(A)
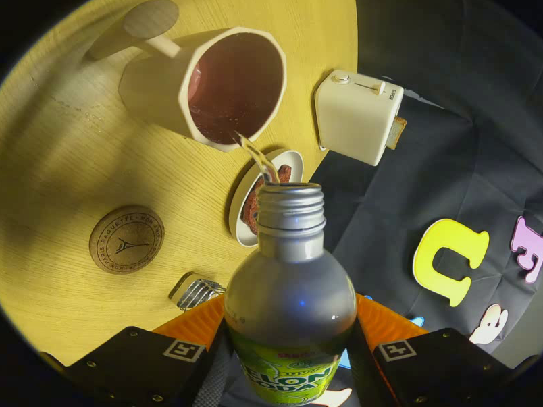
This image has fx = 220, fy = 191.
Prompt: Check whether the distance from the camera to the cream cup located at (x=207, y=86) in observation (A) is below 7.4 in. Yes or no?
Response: Yes.

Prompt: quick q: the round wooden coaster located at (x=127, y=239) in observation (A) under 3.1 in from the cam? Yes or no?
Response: No.

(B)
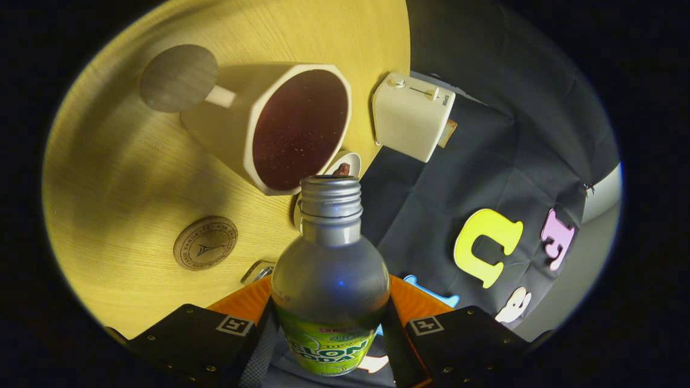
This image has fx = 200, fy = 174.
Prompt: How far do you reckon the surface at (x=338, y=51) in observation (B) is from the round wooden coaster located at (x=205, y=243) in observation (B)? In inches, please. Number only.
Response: 12.8

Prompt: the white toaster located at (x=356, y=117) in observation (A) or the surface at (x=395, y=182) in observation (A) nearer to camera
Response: white toaster located at (x=356, y=117) in observation (A)

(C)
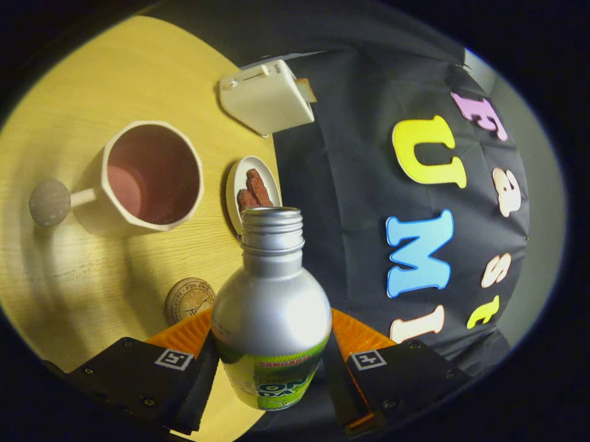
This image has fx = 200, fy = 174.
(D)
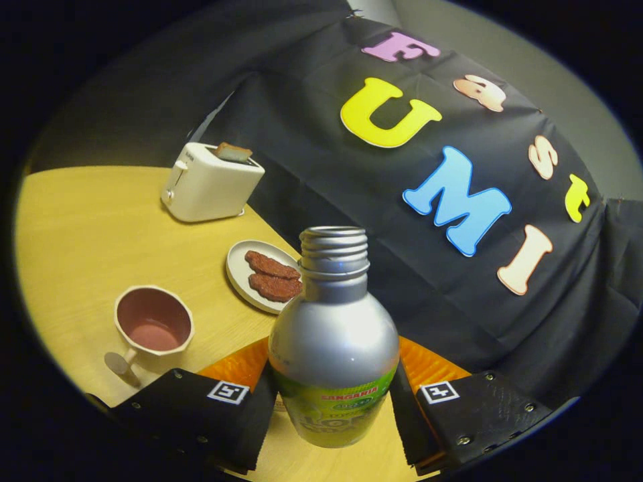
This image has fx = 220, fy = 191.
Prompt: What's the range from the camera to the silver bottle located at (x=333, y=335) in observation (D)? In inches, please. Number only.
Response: 3.2

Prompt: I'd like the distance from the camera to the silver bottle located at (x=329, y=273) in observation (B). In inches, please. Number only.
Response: 3.2

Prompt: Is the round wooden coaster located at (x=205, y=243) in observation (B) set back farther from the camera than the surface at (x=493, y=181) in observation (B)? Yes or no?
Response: No.

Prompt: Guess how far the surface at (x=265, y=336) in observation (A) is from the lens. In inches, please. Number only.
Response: 3.1

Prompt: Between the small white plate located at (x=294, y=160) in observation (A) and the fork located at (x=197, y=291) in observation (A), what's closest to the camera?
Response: fork

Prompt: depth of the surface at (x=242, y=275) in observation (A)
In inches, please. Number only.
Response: 3.7

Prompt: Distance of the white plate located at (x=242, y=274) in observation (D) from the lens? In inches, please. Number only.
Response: 15.0

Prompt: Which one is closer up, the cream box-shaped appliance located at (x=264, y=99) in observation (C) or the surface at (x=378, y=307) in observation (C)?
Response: cream box-shaped appliance located at (x=264, y=99) in observation (C)

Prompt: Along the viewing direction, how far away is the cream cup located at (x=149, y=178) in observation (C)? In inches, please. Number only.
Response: 5.6

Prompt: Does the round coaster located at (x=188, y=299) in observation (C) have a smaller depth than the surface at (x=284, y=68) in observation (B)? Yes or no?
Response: No.

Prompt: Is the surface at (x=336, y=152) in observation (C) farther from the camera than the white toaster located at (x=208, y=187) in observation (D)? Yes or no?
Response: Yes.

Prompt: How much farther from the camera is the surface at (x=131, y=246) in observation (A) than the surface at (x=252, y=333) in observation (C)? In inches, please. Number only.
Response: 4.4

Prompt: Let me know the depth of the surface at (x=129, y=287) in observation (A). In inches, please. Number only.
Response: 8.0

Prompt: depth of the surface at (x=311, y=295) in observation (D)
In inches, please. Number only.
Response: 3.6

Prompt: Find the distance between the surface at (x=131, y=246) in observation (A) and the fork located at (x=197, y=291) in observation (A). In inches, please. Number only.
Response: 5.4

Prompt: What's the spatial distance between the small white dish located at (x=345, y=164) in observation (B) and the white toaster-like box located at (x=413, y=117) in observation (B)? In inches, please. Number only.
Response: 7.1

